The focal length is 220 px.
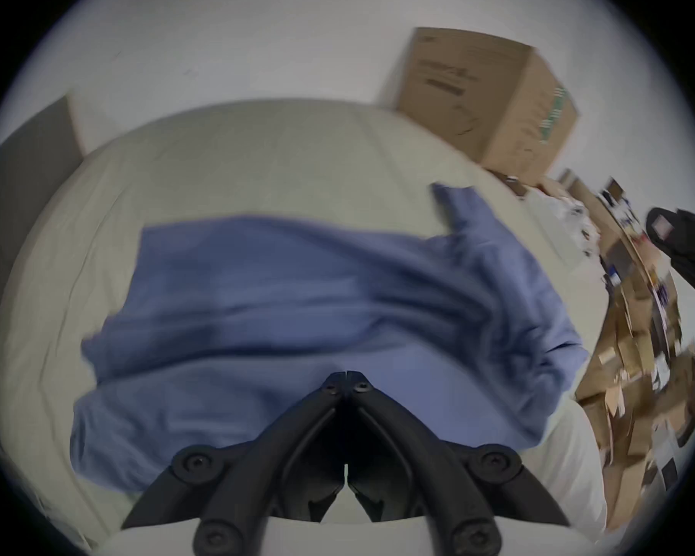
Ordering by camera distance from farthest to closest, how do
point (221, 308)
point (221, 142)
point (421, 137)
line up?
point (421, 137), point (221, 142), point (221, 308)

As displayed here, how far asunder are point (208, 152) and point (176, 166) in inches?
2.80

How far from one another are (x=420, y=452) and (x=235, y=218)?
0.809 ft

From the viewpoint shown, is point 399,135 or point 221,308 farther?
point 399,135

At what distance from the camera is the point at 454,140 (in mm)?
638

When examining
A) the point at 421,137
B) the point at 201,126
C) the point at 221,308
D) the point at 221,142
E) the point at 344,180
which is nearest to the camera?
the point at 221,308

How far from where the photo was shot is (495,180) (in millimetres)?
527

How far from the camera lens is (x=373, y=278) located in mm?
205

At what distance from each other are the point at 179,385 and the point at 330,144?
1.512ft

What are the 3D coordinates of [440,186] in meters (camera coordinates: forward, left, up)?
(0.357, -0.171, 0.169)

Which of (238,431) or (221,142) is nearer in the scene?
(238,431)

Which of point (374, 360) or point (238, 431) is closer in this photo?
point (238, 431)

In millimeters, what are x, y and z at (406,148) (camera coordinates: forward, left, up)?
(469, -147, 322)

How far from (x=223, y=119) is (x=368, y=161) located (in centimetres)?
49.0

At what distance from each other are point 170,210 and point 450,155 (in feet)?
2.25

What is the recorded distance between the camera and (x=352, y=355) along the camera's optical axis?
0.521 ft

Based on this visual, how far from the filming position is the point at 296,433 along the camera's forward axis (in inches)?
2.33

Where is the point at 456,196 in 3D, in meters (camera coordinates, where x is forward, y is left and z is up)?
(0.339, -0.194, 0.146)

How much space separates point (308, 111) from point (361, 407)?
781 millimetres

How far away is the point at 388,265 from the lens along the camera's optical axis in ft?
0.69

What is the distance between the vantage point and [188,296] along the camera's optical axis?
0.15 metres

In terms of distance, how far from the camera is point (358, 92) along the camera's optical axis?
768 millimetres

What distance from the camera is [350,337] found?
17.2 cm
